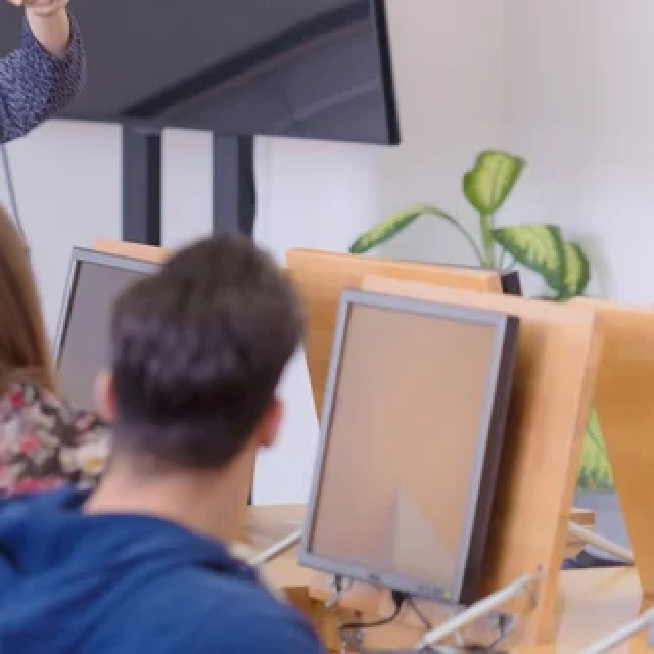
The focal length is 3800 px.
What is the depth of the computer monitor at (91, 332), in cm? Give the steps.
Edges: (117, 254), (87, 409)
Real span ≈ 19.7 cm
Apparent span = √((117 - 87)² + (409 - 254)²) = 158 px
Depth = focal length × real span / apparent span = 3800 × 19.7 / 158 = 473.8 cm
